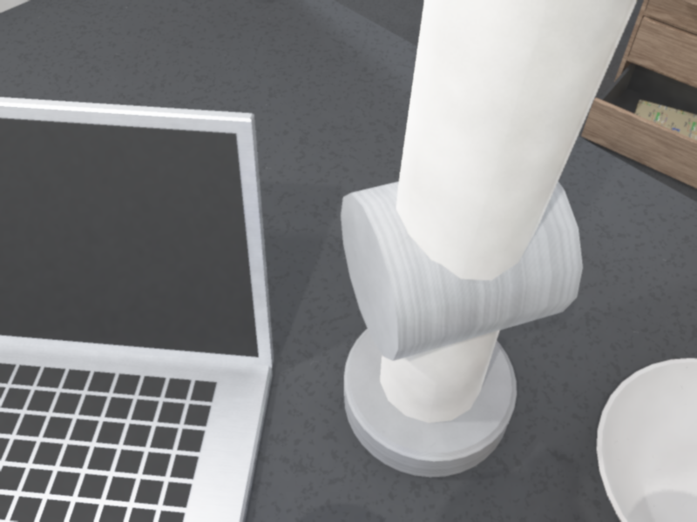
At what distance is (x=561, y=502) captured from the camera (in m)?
0.464

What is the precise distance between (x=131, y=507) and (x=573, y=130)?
36.2 centimetres

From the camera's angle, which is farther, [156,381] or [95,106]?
[156,381]

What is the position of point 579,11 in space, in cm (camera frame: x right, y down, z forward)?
(6.9, -7.5, 20.8)

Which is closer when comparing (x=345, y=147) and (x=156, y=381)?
(x=156, y=381)

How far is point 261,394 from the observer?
19.70 inches

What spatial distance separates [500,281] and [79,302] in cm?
30.5

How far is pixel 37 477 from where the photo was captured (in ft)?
1.513

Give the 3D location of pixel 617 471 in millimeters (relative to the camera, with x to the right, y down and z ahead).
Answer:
(179, 140, 461)

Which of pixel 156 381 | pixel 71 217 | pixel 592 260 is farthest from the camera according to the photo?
pixel 592 260

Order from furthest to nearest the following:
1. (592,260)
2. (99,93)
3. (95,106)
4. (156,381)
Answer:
1. (99,93)
2. (592,260)
3. (156,381)
4. (95,106)

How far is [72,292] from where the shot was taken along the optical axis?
483 mm

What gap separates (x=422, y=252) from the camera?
32.8cm

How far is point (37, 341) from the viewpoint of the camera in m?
0.523

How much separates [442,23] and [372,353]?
0.302 m

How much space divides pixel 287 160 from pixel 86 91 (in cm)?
24.3

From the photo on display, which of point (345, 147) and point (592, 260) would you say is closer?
point (592, 260)

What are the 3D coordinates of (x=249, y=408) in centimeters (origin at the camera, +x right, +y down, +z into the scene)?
(-7.1, 10.5, 49.4)

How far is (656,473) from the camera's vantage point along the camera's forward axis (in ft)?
1.549

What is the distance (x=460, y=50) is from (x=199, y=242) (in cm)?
25.5

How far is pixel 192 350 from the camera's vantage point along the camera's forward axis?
511mm

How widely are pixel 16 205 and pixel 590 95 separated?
0.352 meters

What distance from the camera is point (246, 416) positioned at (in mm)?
490
